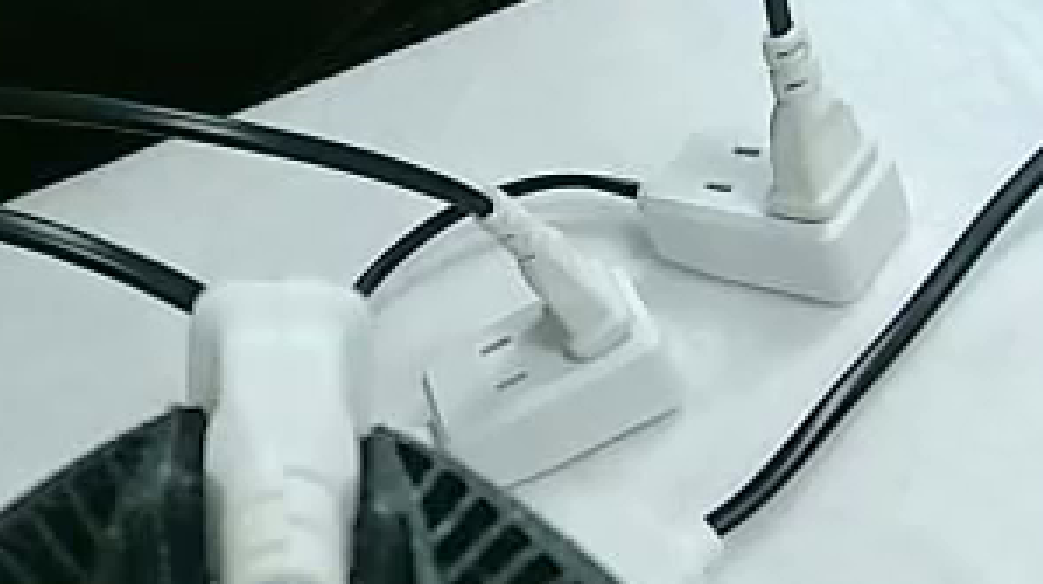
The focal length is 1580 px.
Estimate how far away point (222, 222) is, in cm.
45.5
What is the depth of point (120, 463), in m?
0.126
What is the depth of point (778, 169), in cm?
32.0
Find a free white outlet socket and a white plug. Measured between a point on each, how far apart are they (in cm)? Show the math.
Free white outlet socket: pixel (516, 403), depth ≈ 32.0 cm
White plug: pixel (796, 211), depth ≈ 32.0 cm
Gap across the image ≈ 6.8 cm
Depth gap = 32.0 - 32.0 = 0.0 cm
Straight-line distance = √(gap across the image² + depth gap²) = √(6.8² + 0.0²) = 6.8 cm
